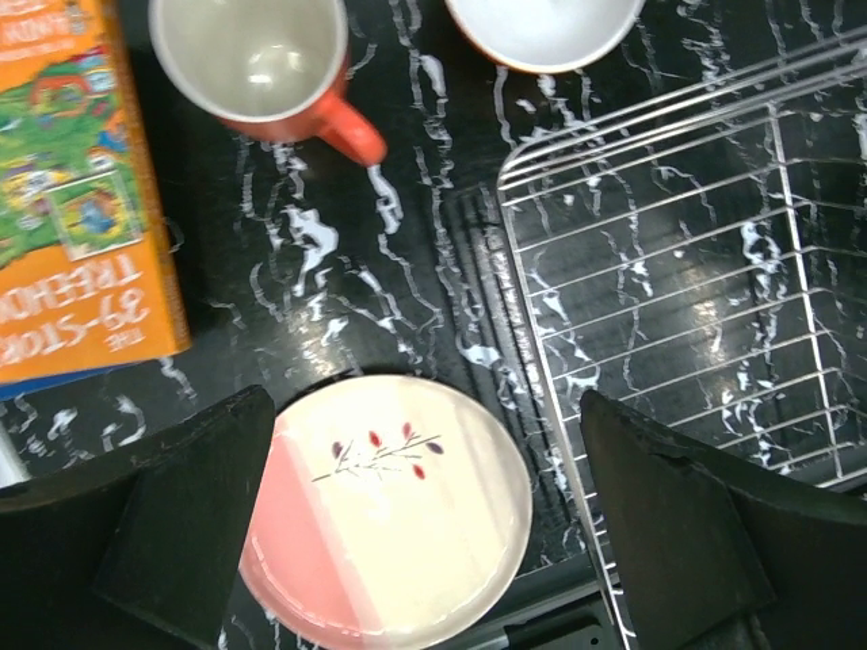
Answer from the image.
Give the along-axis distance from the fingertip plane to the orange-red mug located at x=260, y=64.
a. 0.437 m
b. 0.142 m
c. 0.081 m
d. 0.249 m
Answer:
d. 0.249 m
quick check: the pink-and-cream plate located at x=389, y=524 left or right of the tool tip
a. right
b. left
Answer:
b. left
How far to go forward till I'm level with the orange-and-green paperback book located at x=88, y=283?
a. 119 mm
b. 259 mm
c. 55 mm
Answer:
a. 119 mm
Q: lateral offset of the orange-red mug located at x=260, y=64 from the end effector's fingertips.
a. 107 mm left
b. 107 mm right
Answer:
a. 107 mm left
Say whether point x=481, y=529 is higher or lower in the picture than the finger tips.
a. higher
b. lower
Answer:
b. lower
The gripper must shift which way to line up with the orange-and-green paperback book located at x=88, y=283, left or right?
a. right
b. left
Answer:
b. left
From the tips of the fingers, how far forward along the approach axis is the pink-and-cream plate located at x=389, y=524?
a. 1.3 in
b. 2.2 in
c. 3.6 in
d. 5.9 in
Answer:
b. 2.2 in
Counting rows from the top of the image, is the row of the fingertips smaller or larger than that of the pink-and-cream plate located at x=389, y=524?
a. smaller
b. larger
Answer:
a. smaller
